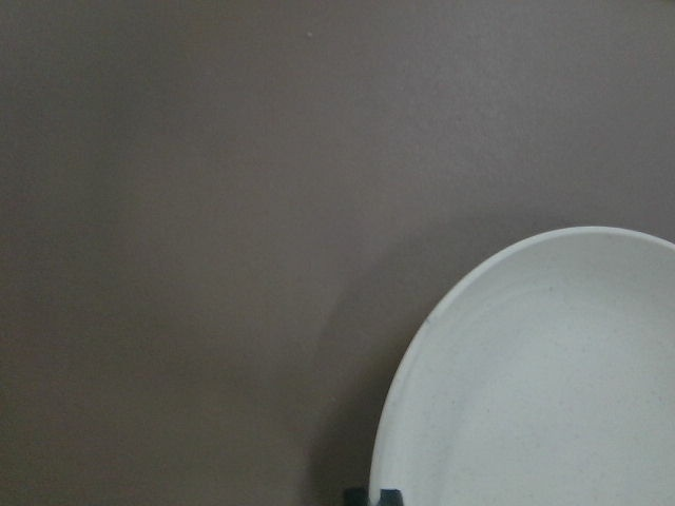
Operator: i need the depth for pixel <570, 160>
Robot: about 23.2 centimeters
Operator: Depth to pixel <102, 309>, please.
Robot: about 18.3 centimeters
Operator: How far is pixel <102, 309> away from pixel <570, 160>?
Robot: about 21.4 centimeters
